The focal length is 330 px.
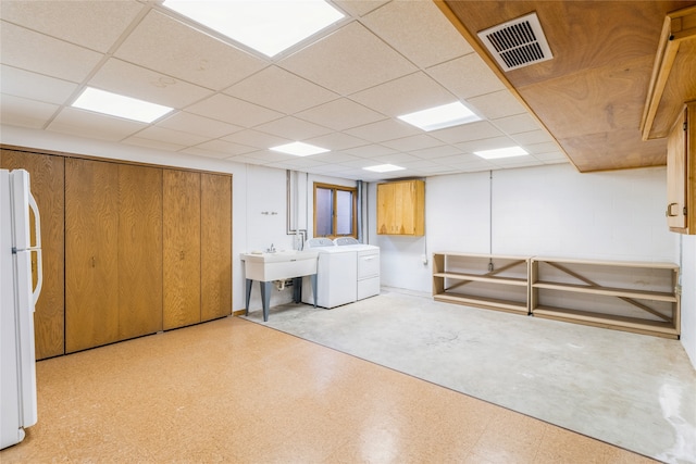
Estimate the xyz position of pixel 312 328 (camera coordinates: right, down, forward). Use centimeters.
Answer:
(-48, 131, 445)

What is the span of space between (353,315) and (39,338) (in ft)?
12.1

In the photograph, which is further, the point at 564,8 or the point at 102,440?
the point at 102,440

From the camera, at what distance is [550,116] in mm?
2471

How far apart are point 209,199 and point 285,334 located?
220 cm

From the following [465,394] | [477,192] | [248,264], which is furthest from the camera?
[477,192]

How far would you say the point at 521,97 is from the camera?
2.14 metres

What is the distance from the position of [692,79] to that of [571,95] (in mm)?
575

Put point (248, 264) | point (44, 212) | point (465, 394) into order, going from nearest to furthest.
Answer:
point (465, 394)
point (44, 212)
point (248, 264)

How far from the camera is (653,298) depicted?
13.7 ft

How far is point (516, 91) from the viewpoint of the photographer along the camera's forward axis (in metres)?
2.05

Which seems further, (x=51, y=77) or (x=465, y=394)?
(x=465, y=394)

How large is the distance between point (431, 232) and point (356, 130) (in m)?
3.77

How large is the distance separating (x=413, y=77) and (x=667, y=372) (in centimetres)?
361

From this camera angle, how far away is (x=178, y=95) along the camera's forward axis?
244cm

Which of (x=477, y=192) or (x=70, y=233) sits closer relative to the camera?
(x=70, y=233)

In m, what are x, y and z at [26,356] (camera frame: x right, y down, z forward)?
(-2.10, 0.82, 2.15)

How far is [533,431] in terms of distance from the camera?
2215mm

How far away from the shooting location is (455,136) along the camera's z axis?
3.59 m

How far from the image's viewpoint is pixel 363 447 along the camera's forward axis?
206 centimetres

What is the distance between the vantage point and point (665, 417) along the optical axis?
93.0 inches

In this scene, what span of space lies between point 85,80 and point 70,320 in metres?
2.69

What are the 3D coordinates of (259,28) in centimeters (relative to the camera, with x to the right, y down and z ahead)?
(-45, -103, 167)
